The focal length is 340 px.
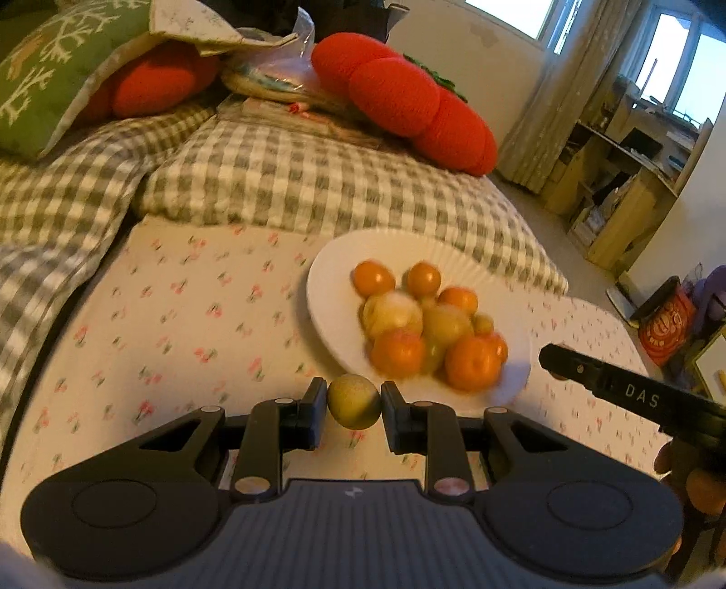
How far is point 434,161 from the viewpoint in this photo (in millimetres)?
486

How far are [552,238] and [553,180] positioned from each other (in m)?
0.637

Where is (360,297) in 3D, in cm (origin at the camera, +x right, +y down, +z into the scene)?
(0.7, -1.1, 29.9)

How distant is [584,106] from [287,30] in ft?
6.693

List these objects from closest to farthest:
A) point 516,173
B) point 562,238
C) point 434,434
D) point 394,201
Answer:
point 434,434 → point 394,201 → point 562,238 → point 516,173

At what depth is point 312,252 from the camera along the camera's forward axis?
343 mm

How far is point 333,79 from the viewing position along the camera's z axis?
40.7 cm

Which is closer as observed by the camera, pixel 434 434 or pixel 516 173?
pixel 434 434

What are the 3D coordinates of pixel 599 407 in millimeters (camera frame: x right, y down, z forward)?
(307, 122, 325)

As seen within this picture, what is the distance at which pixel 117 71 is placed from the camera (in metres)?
0.286

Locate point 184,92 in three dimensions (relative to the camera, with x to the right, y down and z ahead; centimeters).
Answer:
(-25.8, -33.7, 39.5)

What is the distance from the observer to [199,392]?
0.719 feet

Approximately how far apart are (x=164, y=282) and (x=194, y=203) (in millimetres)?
97

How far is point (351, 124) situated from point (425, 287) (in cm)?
32.5

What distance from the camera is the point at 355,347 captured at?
247 mm

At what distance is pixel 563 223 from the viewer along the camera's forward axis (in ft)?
6.455

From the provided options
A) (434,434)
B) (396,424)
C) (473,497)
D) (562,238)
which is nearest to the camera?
(473,497)

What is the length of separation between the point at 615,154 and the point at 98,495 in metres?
2.603

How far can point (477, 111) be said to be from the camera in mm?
1940

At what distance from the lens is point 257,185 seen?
1.085 ft

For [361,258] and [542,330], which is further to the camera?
[542,330]

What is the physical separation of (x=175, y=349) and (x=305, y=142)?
0.299 m

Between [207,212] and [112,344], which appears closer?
[112,344]
